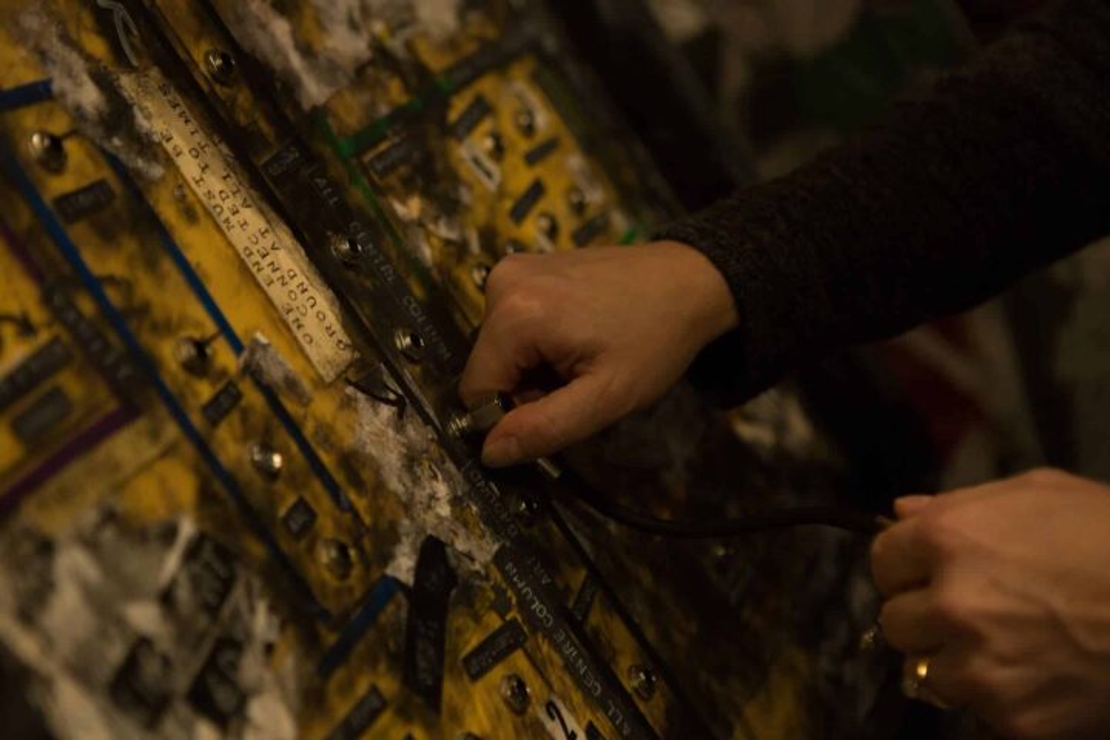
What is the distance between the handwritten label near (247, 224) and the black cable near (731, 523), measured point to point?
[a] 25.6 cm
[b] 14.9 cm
a
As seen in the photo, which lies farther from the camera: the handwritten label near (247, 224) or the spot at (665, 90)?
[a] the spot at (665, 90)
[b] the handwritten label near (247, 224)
a
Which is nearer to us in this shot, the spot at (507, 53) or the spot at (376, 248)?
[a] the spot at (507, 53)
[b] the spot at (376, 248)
b
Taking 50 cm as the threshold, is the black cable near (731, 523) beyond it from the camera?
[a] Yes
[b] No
a
